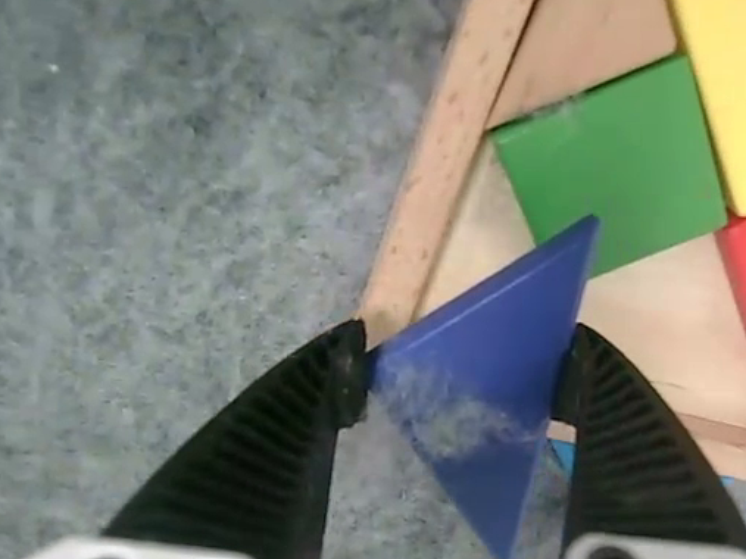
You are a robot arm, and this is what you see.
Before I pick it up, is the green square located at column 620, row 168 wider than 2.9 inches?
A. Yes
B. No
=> B.
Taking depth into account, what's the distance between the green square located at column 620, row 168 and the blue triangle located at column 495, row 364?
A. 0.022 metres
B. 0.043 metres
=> B.
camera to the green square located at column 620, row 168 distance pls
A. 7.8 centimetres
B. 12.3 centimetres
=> B.
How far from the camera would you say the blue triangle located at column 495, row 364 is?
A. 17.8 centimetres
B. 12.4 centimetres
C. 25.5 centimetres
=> B.
